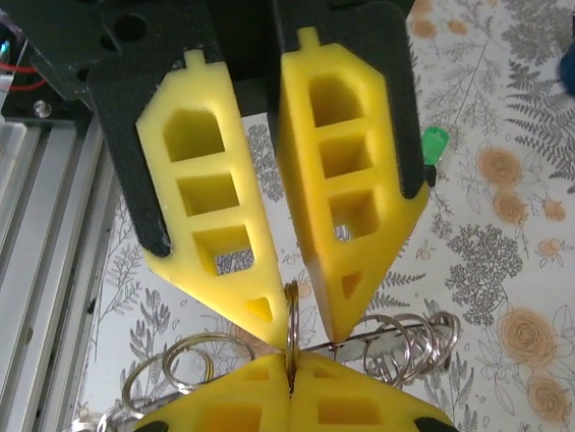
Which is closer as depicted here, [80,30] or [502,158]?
[80,30]

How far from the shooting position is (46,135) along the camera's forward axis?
333mm

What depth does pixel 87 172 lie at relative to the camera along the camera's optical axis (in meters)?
0.32

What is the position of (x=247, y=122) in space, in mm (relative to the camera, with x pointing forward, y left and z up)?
(351, 35, 82)

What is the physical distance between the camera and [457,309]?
291 millimetres

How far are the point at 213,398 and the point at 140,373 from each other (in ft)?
0.70

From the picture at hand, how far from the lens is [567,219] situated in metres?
0.33

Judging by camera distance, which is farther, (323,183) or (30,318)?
(30,318)

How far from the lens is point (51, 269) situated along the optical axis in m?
0.28

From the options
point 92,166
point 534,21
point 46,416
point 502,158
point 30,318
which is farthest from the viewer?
point 534,21

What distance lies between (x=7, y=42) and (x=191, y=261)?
1.339 ft

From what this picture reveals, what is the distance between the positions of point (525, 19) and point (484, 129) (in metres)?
0.18

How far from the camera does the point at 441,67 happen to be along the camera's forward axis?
399mm

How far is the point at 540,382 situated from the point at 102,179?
36.2 cm

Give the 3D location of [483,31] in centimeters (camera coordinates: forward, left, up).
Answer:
(42.8, -21.2, 19.9)

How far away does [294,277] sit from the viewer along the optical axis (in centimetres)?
29.2

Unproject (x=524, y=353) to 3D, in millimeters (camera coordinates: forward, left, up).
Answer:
(281, -170, -98)

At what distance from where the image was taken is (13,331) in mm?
262

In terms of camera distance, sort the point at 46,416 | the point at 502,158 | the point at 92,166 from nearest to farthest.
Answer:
the point at 46,416 → the point at 92,166 → the point at 502,158

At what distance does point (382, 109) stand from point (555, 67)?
43.8 cm

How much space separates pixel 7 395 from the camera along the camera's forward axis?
24.7 centimetres

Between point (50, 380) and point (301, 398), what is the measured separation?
254mm

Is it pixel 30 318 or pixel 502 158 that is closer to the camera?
pixel 30 318
